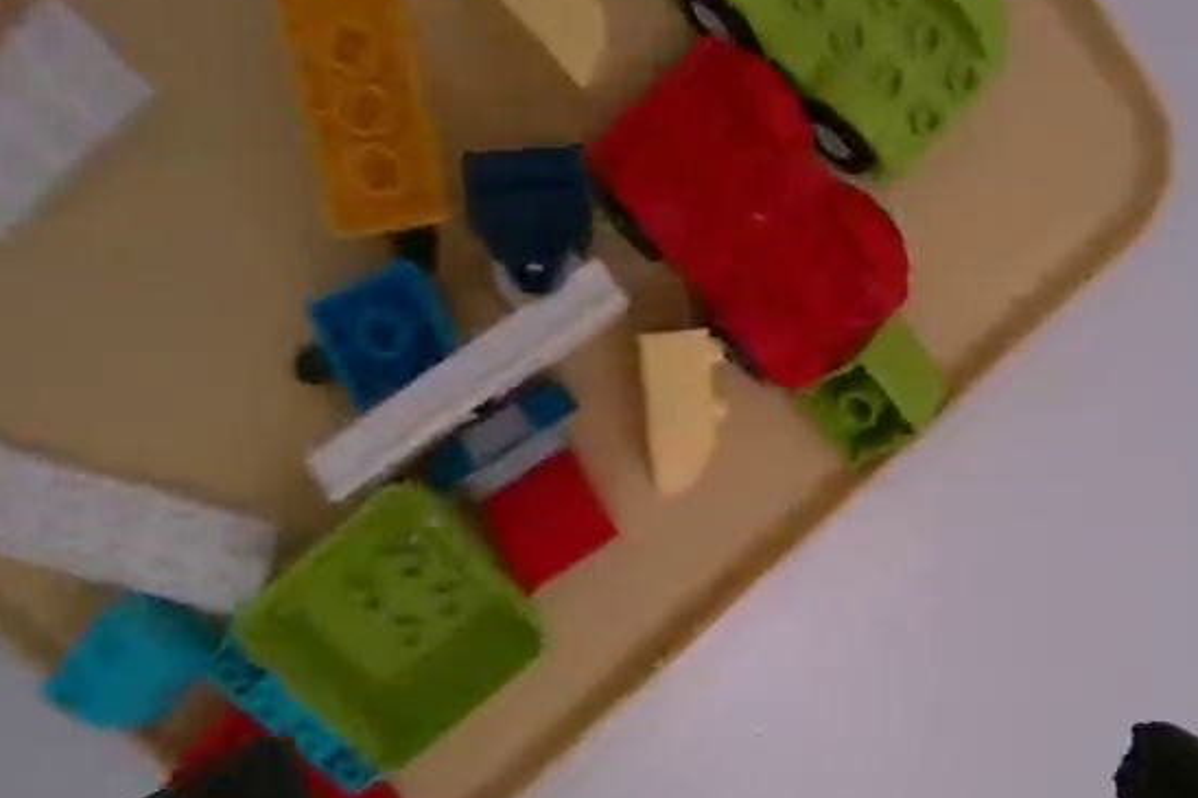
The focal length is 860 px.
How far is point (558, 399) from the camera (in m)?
0.261
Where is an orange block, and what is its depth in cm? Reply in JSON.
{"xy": [359, 110], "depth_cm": 23.0}
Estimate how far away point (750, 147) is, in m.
0.242
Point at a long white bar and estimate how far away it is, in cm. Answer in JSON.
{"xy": [468, 381], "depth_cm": 23.2}
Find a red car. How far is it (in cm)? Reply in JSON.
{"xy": [753, 204], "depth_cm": 24.6}
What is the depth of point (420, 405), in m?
0.232
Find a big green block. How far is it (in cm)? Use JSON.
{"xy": [394, 622], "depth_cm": 24.5}
